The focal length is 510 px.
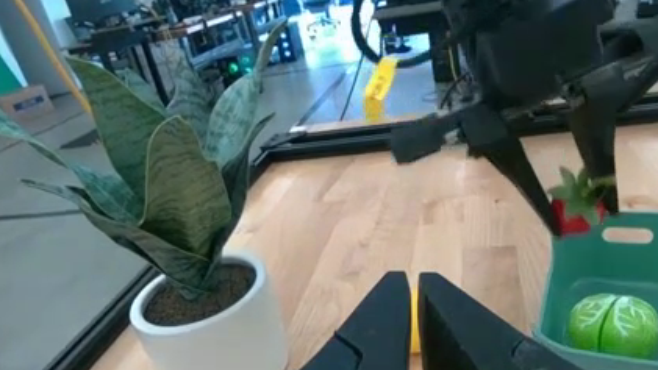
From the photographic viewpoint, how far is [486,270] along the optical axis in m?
0.426

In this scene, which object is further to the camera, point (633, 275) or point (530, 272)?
point (530, 272)

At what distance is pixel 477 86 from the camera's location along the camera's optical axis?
0.949 ft

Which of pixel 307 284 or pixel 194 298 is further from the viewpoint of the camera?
pixel 307 284

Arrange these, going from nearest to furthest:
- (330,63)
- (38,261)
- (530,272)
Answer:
1. (530,272)
2. (38,261)
3. (330,63)

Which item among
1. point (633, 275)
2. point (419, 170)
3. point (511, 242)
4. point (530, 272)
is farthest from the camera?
point (419, 170)

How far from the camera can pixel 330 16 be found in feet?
16.521

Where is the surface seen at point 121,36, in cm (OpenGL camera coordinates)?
(-153.7, 110.3, -396.0)

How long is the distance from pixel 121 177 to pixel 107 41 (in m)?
4.054

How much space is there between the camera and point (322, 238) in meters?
0.547

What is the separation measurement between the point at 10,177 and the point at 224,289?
15.973 ft

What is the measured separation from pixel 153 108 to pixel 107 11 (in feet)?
14.120

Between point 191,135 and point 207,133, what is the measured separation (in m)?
0.081

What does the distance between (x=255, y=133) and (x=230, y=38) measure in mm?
5158

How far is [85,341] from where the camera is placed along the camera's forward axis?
0.436 meters

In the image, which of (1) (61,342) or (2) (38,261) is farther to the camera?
(2) (38,261)

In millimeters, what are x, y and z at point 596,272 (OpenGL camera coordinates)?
(207, -67, -371)

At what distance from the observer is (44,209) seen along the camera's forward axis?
3481mm

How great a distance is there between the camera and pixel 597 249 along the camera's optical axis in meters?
0.367

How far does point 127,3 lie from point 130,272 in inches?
102.02

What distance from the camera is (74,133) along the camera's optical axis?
5109 mm

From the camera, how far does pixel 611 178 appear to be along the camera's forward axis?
0.928 ft

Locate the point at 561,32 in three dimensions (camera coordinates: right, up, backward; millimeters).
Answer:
(109, 72, -231)
